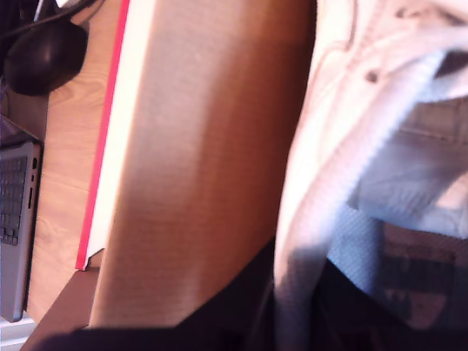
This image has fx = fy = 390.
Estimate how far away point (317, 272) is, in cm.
9.4
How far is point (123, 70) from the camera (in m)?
0.327
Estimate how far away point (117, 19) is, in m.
0.420
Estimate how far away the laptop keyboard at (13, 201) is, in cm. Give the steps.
True span ≈ 12.0 cm
Endpoints: (13, 158), (13, 245)
Span in the image = 245 - 158 = 87 px
Distance from the camera = focal length * true span / span in the image = 390 * 12.0 / 87 = 53.8 cm
